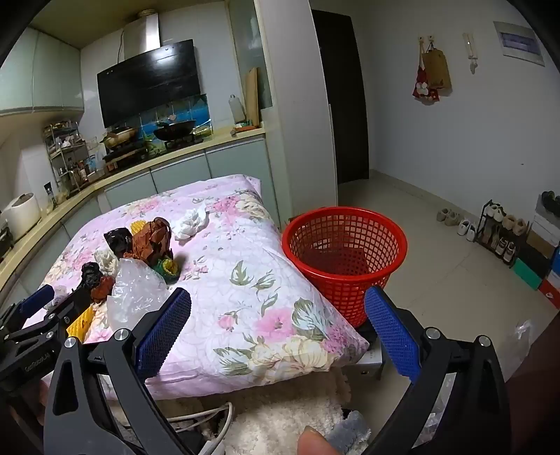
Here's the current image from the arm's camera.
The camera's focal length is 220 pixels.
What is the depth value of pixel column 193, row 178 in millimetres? 1216 millimetres
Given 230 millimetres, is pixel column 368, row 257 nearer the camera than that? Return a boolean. false
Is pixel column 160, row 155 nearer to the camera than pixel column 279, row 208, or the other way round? pixel column 160, row 155
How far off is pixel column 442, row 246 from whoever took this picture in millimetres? 1147 millimetres
